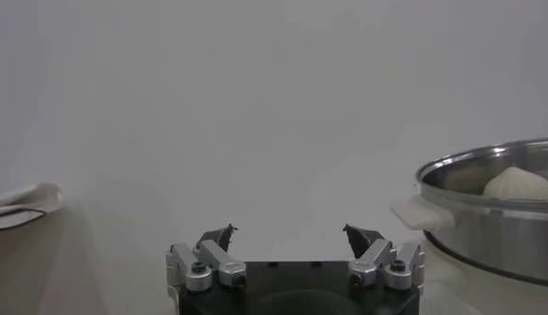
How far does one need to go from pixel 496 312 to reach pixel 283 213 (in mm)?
426

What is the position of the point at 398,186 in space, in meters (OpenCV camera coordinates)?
(0.276, 0.064, 0.668)

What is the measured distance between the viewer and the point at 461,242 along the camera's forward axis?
0.30 metres

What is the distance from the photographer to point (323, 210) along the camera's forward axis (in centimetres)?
67.1

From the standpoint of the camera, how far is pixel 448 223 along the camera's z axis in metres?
0.31

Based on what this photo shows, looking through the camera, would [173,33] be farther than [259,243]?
No

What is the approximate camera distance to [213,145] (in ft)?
2.08

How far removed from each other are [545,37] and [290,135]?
0.56 m

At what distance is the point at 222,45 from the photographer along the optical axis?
23.75 inches

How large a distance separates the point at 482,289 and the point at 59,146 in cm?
74.7

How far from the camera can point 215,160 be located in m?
0.64

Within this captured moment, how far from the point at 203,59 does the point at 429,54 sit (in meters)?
0.46

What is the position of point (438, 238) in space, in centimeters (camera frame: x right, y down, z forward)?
(18.8, 9.3, 34.1)

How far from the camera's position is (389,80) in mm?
628

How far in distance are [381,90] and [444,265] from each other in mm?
398

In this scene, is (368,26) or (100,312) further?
(100,312)

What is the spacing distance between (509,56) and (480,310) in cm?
55.5

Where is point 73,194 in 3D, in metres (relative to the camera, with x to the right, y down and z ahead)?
(-0.430, 0.080, 0.639)

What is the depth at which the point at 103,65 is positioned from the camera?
597 millimetres

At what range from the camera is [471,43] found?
618 millimetres

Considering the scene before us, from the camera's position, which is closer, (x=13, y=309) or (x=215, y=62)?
(x=215, y=62)
